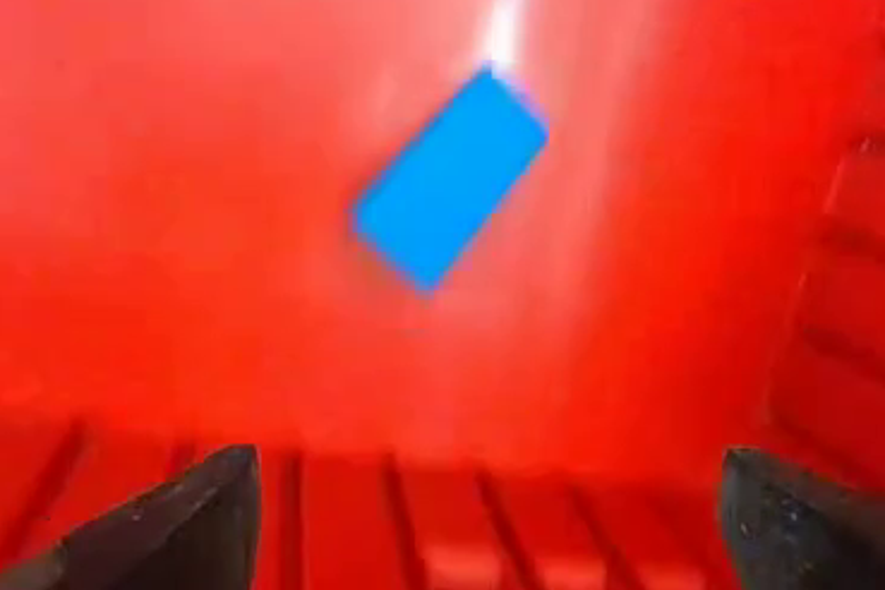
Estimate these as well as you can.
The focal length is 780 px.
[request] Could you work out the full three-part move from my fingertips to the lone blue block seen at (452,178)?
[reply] 0 cm to the left, 2 cm up and 13 cm forward
